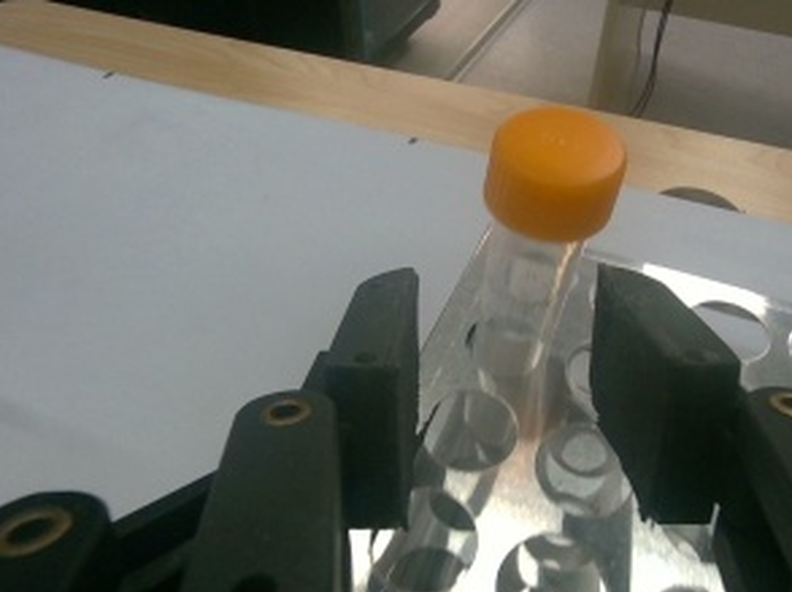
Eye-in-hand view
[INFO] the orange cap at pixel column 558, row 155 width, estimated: 20 millimeters.
